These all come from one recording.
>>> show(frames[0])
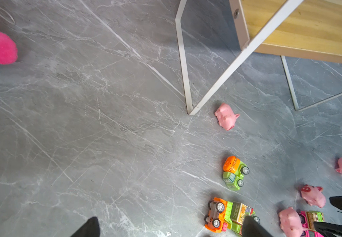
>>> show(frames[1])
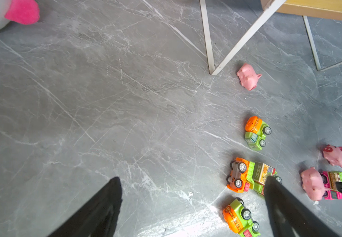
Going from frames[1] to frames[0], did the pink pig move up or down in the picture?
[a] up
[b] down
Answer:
b
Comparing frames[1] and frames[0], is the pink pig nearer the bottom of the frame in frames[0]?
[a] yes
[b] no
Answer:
a
